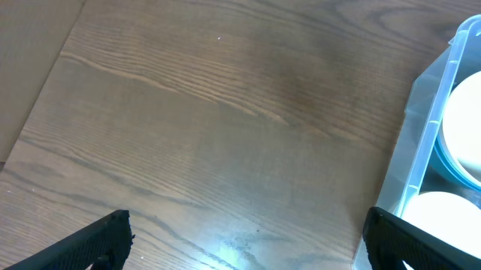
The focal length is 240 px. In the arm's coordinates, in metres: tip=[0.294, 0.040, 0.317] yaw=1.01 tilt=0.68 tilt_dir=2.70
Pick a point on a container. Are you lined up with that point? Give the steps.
Container: at (455, 68)
Going straight down, the gripper lands at: (259, 197)
Error right in the picture: about 0.230 m
Error up in the picture: about 0.148 m
Picture right, in the arm's axes = (cos(yaw), sin(yaw)) = (cos(1.01), sin(1.01)) = (0.532, 0.847)
Picture up, in the arm's axes = (-sin(yaw), cos(yaw)) = (-0.847, 0.532)
Move = error right * picture right + error up * picture up = 0.230 * (0.532, 0.847) + 0.148 * (-0.847, 0.532) = (-0.003, 0.274) m
Goal = tip + move = (0.294, 0.040) + (-0.003, 0.274) = (0.291, 0.314) m
Length of the move = sqrt((-0.003)^2 + 0.274^2) = 0.274 m
Lined up (within 0.02 m)? 0.274 >= 0.02, so no
